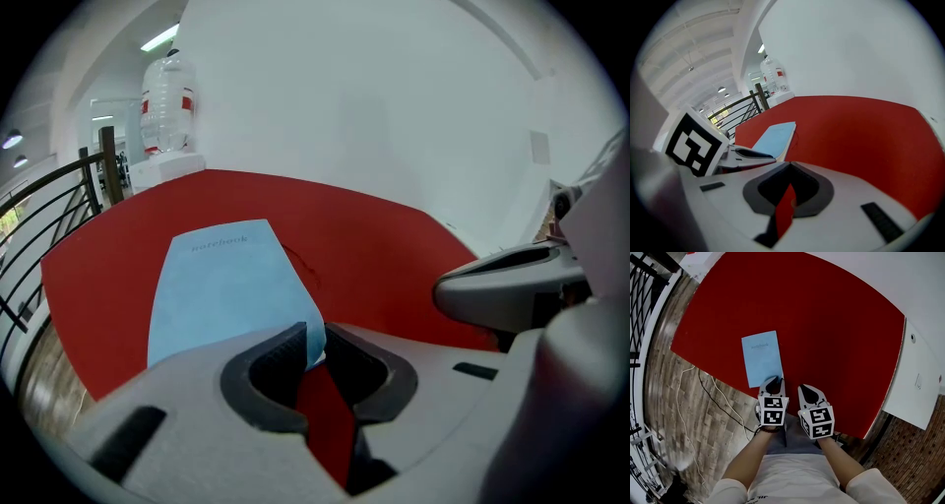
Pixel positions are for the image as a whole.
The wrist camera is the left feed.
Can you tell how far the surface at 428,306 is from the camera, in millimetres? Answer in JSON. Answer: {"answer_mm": 174}
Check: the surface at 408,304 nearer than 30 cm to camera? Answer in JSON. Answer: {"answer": true}
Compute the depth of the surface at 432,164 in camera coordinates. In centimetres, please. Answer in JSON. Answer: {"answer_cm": 53.7}
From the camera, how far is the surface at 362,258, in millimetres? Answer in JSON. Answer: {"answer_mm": 236}
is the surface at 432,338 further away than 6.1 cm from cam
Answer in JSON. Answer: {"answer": true}
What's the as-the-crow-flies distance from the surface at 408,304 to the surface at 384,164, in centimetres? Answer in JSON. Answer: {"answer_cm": 63.8}
